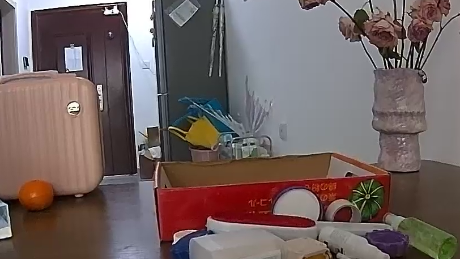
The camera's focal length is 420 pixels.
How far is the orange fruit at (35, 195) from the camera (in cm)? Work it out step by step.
Real size ≈ 6.5 cm
Edge pixels: (18, 195), (54, 195)
Size in the image = 54 − 18 = 36 px
Distance from the camera = focal length × real size ÷ size in the image = 420 × 6.5 ÷ 36 = 75.8 cm
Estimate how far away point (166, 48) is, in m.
3.34
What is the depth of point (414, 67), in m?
0.84
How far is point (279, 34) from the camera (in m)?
2.17
